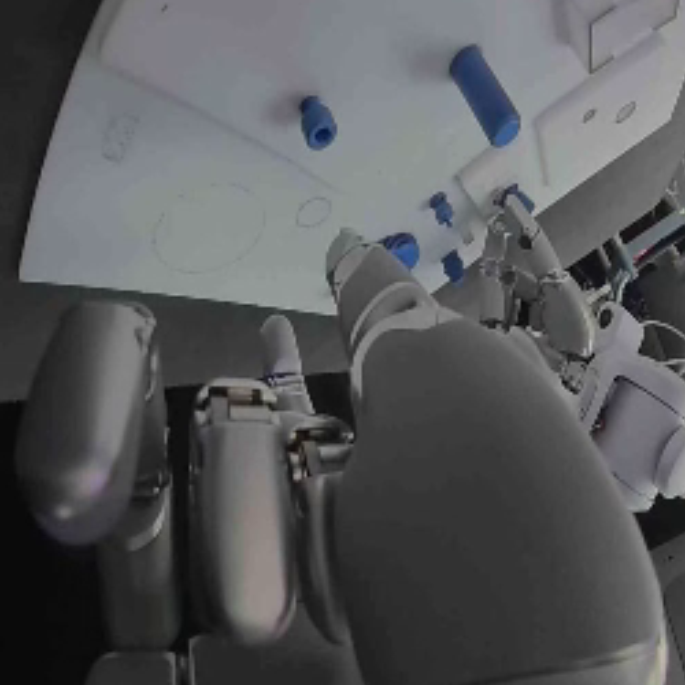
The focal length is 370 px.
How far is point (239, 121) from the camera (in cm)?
12.1
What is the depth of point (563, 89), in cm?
19.9
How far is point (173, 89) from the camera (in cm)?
9.6
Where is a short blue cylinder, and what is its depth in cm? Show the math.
Pixel: (483, 94)
Edge pixels: (461, 52), (511, 141)
Apparent size = √((511 − 461)² + (141 − 52)²) = 102 px
Actual size ≈ 3.9 cm
Depth = focal length × actual size / apparent size = 370 × 3.9 / 102 = 14.1 cm
